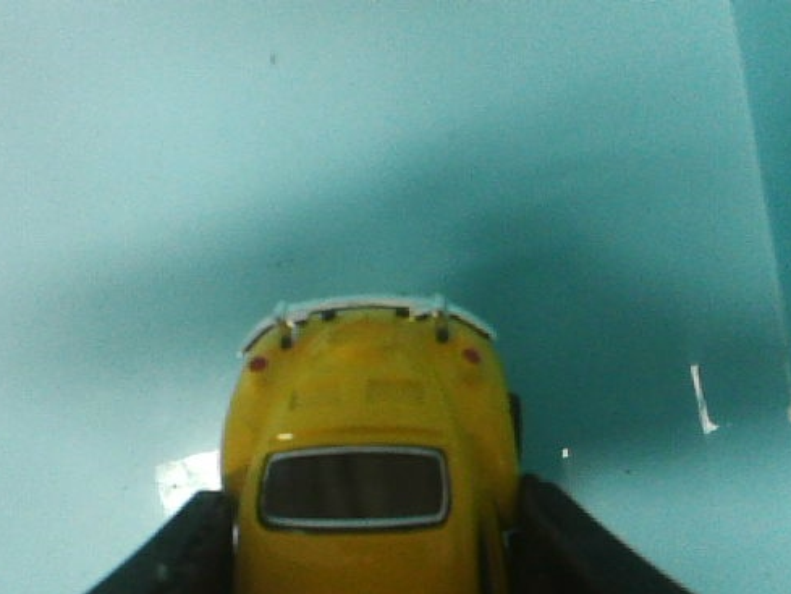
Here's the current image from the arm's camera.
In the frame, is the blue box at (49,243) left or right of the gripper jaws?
left
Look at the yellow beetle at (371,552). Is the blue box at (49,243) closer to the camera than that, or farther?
farther
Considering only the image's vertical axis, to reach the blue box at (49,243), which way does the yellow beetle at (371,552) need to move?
up
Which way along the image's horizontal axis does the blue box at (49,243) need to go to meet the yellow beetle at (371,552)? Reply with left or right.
right
